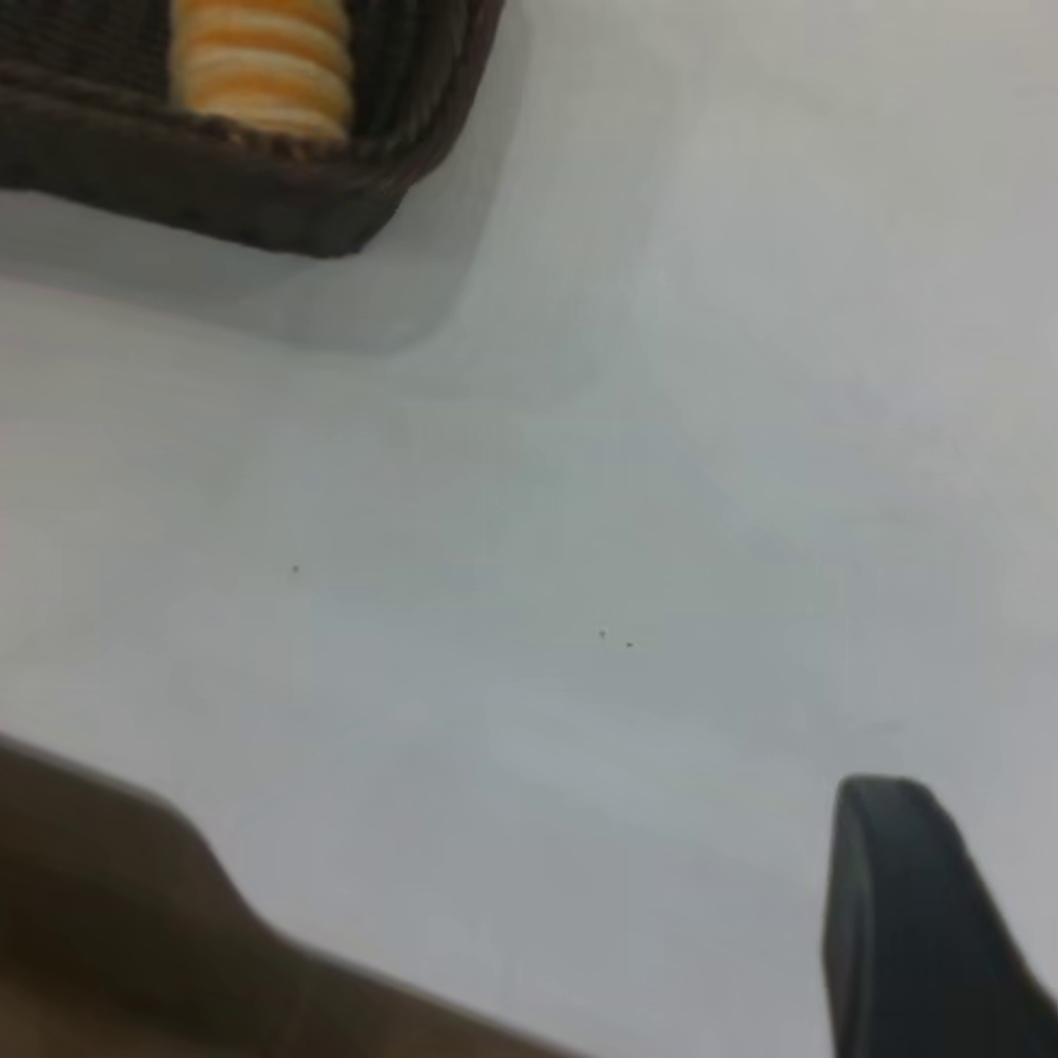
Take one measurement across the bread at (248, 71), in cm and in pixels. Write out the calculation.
Real span ≈ 6.3 cm
Opposite edges: (170, 71), (351, 71)
Apparent span = 351 - 170 = 181 px
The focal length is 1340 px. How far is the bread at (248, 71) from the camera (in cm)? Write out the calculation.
Depth = focal length · real span / apparent span = 1340 · 6.3 / 181 = 46.6 cm
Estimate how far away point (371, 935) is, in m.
0.398
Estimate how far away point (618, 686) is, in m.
0.439
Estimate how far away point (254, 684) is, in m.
0.428
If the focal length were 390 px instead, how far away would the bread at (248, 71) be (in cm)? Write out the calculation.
Depth = focal length · real span / apparent span = 390 · 6.3 / 181 = 13.6 cm
